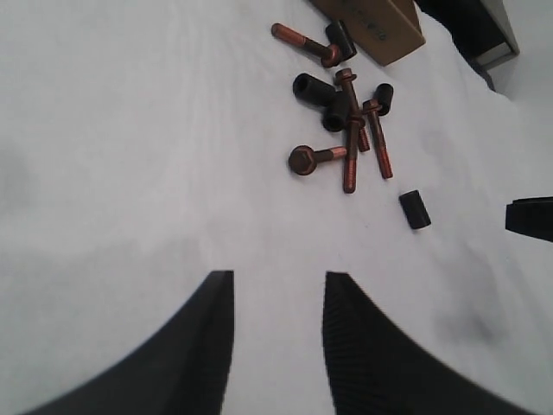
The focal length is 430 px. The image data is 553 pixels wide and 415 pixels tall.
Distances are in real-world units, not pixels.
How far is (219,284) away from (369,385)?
45 millimetres

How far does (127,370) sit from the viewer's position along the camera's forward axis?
70 millimetres

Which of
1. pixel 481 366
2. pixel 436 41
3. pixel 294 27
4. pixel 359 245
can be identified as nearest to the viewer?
pixel 359 245

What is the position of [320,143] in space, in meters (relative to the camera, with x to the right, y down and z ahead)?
(0.033, -0.035, 0.329)

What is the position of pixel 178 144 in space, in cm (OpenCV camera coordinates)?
(-5.2, -2.3, 22.5)

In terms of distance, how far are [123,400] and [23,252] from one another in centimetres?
11.9

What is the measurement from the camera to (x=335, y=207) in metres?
0.32

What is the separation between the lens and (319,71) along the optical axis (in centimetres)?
36.6

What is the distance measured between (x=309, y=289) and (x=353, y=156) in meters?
0.13

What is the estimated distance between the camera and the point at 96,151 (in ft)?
0.62

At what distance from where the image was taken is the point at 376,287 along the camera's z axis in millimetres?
319

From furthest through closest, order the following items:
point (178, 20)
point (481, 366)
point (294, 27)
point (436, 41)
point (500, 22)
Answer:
point (500, 22) > point (436, 41) > point (481, 366) > point (294, 27) > point (178, 20)

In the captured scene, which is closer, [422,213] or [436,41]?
[422,213]

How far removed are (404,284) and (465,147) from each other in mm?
322

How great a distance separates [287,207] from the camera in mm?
275

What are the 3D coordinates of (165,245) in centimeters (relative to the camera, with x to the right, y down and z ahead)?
(-5.2, 2.6, 20.0)

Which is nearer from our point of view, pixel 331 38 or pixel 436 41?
pixel 331 38

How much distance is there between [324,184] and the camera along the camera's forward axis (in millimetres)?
315

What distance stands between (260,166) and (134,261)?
10.7 centimetres

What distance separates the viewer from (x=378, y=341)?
8.1cm

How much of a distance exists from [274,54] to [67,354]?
0.798ft

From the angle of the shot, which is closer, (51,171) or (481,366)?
(51,171)

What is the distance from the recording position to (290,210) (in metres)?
0.28
